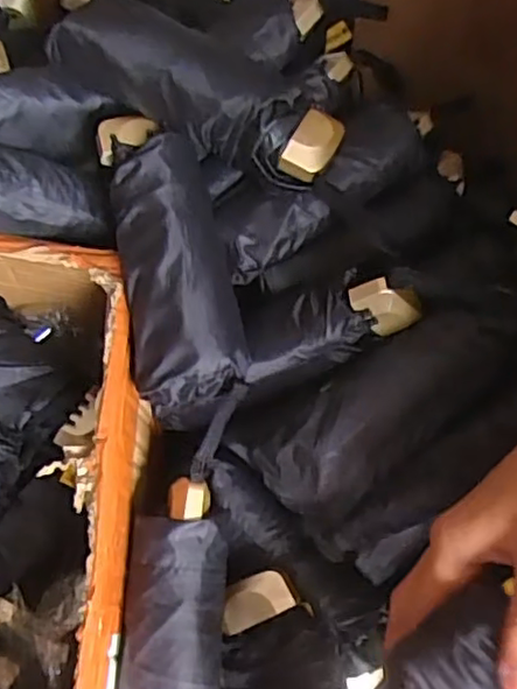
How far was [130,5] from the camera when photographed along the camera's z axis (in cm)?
43.0

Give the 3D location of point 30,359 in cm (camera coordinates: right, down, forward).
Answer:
(-16.0, 1.2, 50.3)

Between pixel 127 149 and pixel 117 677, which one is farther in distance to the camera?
pixel 127 149

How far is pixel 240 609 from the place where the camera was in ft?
1.30

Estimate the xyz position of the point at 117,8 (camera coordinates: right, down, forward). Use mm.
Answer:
(-81, -194, 423)

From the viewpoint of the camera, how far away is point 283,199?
427mm

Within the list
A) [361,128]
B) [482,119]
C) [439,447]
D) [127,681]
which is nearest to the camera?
[127,681]

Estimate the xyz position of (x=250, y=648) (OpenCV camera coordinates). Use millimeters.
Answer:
(-4, 170, 383)

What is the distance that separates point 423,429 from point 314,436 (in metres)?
0.06

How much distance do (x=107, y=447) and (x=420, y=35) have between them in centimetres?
34.1

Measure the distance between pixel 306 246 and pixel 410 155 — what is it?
9.6cm

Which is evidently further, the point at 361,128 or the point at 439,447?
the point at 361,128

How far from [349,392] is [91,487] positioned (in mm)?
148

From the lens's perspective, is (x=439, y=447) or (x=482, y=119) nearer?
(x=439, y=447)

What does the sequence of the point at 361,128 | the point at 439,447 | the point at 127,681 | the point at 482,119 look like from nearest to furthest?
the point at 127,681
the point at 439,447
the point at 361,128
the point at 482,119

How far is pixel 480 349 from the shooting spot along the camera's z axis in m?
0.37

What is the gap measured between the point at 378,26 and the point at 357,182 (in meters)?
0.13

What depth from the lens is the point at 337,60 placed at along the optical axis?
1.597ft

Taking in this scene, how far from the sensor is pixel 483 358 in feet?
1.23

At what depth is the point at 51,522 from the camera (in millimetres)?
487

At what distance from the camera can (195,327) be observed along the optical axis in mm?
378

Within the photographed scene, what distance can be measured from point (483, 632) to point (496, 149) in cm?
36.4

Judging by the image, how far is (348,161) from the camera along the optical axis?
439 millimetres
